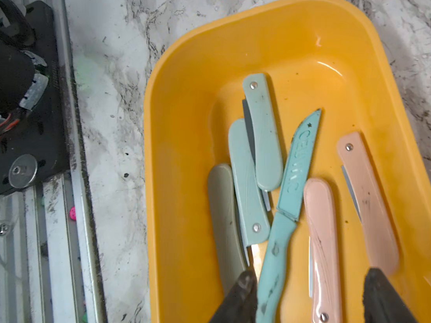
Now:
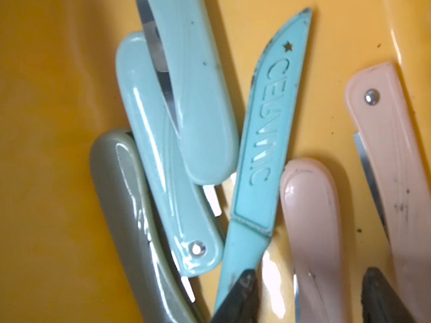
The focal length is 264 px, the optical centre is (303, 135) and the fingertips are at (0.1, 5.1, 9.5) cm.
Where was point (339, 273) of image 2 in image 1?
[334, 239]
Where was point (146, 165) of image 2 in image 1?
[235, 181]
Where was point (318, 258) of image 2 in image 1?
[323, 230]
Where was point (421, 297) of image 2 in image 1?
[379, 252]
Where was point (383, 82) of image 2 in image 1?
[354, 140]
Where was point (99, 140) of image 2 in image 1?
[213, 168]
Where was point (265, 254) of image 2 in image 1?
[294, 232]
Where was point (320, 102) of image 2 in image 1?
[324, 151]
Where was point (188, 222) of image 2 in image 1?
[253, 212]
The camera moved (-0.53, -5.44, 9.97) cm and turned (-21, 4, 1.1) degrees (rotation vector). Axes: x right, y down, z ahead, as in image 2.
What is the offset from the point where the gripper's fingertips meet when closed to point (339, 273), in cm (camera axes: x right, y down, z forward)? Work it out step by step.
In image 1: (334, 239)
Lens distortion: small
Corrected for the turn = (334, 239) rotated by (21, -4, -1.1) degrees = (315, 137)
Parallax in y = 137 - 273 = -136 px
Pixels from centre = 137 - 135 = 2 px
Depth = (focal length * move down - pixels from centre * move ahead) / parallax = (264 * (-5.44) - 2 * 9.97) / (-136) = (-1436.16 - 19.94) / (-136) = -1456.1 / (-136) = 10.7 cm
Right of the camera ~ 1.4 cm
Down from the camera ~ 5.2 cm
From the fingertips = (right, down, depth) - fingertips = (1.4, 5.2, 10.7) - (0.1, 5.1, 9.5) = (1.3, 0.1, 1.2) cm
Between the fingers? maybe
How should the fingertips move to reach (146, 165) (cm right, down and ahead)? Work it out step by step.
In image 1: (235, 181)
Lens distortion: small
Corrected for the turn = (235, 181) rotated by (21, -4, -1.1) degrees = (215, 85)
Parallax in y = 85 - 165 = -80 px
Pixels from centre = 85 - 135 = -50 px
Depth = (focal length * move down - pixels from centre * move ahead) / parallax = (264 * (-5.44) - (-50) * 9.97) / (-80) = (-1436.16 - (-498.5)) / (-80) = -937.66 / (-80) = 11.7 cm
Right of the camera = (x - centre x) * depth / focal length = (146 - 303) * 11.7 / 264 = -7.0 cm
Down from the camera = (y - centre y) * depth / focal length = (165 - 135) * 11.7 / 264 = 1.3 cm
From the fingertips = (right, down, depth) - fingertips = (-7.0, 1.3, 11.7) - (0.1, 5.1, 9.5) = (-7.1, -3.8, 2.2) cm
Between the fingers? no
